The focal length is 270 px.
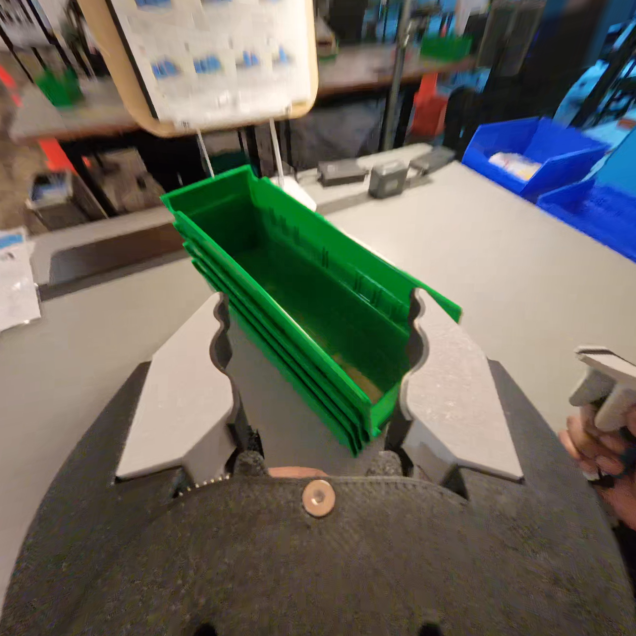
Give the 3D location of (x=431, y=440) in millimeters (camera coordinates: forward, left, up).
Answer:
(64, -27, -30)

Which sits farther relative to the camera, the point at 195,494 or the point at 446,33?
the point at 446,33

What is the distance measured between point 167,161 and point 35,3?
118.3cm

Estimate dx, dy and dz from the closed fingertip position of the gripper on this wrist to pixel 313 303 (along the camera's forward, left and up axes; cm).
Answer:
(18.6, 0.6, 0.2)

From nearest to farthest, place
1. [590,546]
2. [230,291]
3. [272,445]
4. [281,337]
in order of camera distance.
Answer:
1. [590,546]
2. [281,337]
3. [230,291]
4. [272,445]

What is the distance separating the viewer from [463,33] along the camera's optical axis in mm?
1944

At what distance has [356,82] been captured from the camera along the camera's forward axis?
1572mm

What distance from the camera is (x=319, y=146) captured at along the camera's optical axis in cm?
254.5

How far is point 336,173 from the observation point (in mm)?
633

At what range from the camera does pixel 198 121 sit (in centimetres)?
46.5

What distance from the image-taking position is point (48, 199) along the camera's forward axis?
149.2 centimetres

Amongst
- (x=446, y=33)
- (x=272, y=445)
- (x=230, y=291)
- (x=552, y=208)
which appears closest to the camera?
(x=230, y=291)

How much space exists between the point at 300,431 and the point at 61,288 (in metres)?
0.459

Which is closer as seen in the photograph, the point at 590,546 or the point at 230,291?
the point at 590,546

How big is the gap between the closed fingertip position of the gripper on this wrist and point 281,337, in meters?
0.073

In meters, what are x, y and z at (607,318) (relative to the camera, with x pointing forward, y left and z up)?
(0.420, -0.455, -0.001)

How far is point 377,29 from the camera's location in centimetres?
316.3

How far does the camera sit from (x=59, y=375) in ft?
1.155

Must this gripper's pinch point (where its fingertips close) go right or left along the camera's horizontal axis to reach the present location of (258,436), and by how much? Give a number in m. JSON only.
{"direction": "left", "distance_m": 0.069}

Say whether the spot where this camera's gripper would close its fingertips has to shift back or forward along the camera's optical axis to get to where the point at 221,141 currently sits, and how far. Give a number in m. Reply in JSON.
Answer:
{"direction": "forward", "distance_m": 2.066}

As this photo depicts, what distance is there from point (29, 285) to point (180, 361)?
1.849ft

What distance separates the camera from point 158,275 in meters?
0.462

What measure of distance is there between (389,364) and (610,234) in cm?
78.8

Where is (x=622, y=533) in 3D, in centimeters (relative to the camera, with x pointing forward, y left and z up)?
(26.8, -30.6, -21.6)

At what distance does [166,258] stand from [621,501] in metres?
0.679

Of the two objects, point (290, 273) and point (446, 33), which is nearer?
point (290, 273)

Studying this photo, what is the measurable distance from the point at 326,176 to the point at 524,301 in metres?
0.476
